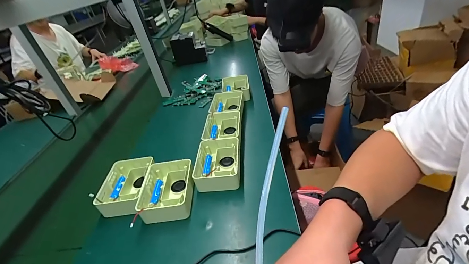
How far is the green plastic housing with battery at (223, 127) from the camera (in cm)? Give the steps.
Endpoints: (204, 126), (241, 123)
True size ≈ 11.3 cm
Size in pixels = √((241 - 204)² + (126 - 123)²) = 37 px
Focal length ≈ 240 px
Distance from the camera = focal length × true size / size in pixels = 240 × 11.3 / 37 = 73.3 cm
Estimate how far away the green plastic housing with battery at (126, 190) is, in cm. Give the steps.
Endpoints: (132, 158), (111, 217)
True size ≈ 15.2 cm
Size in pixels = √((132 - 111)² + (217 - 158)²) = 63 px
Distance from the camera = focal length × true size / size in pixels = 240 × 15.2 / 63 = 57.9 cm
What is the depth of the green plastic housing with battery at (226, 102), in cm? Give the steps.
Endpoints: (210, 102), (244, 101)
True size ≈ 11.6 cm
Size in pixels = √((244 - 210)² + (102 - 101)²) = 34 px
Distance from the camera = focal length × true size / size in pixels = 240 × 11.6 / 34 = 81.9 cm
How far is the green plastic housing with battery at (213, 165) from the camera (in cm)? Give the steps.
Endpoints: (216, 139), (216, 191)
True size ≈ 13.2 cm
Size in pixels = 191 - 139 = 52 px
Distance from the camera = focal length × true size / size in pixels = 240 × 13.2 / 52 = 60.9 cm
